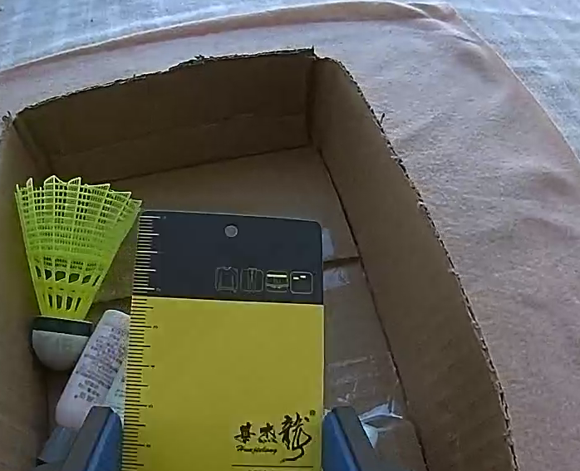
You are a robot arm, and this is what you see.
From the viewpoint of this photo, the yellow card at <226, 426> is five inches away.
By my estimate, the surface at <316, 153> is eleven inches from the camera.
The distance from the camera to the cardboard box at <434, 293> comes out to seven inches.
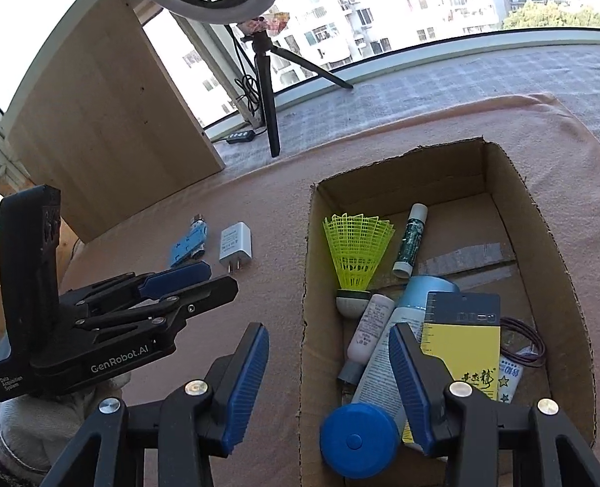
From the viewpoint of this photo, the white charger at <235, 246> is fourteen inches away.
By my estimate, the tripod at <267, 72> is sixteen inches from the camera.
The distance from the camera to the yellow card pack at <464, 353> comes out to six inches.
